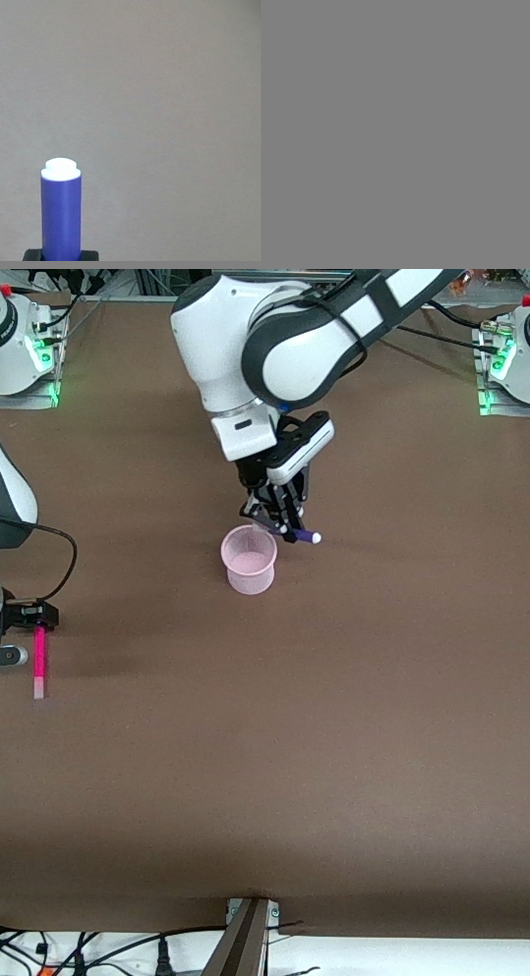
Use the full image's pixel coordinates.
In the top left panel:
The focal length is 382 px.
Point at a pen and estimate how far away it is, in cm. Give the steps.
Location: (61, 244)
Edge pixels: (44, 260), (80, 260)
Span in pixels = 80 - 44 = 36 px
Physical span ≈ 1.4 cm
Distance from the camera = focal length · physical span / span in pixels = 382 · 1.4 / 36 = 14.9 cm
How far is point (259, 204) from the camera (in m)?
0.375
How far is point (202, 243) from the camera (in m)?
0.347
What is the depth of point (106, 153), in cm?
37.4
